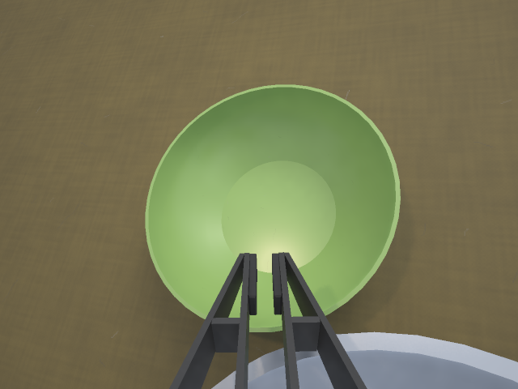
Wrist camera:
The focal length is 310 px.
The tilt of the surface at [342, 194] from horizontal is 35 degrees.
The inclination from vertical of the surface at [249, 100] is 13 degrees.
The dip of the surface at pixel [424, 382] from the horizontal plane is 55 degrees.
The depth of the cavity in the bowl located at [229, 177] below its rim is 3.4 cm.
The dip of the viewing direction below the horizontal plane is 63 degrees.
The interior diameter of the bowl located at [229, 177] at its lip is 11.6 cm.
